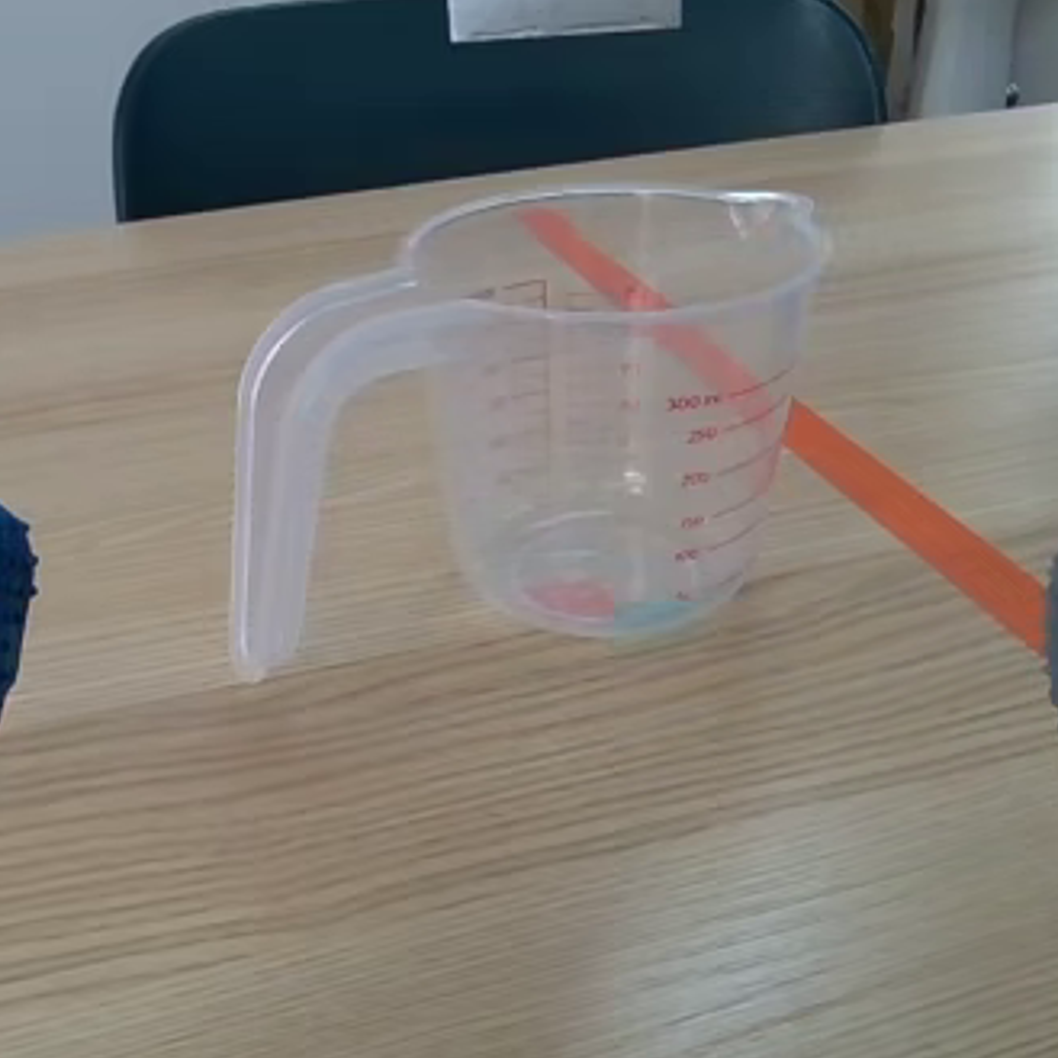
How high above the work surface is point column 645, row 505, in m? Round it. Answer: Its height is 0.04 m.
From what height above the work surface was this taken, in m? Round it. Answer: It's 0.17 m up.
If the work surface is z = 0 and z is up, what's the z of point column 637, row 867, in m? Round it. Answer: It's 0.00 m up.
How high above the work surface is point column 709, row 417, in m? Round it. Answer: It's 0.06 m up.
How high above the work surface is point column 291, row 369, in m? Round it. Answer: Its height is 0.07 m.
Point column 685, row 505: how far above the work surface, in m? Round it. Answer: It's 0.04 m up.
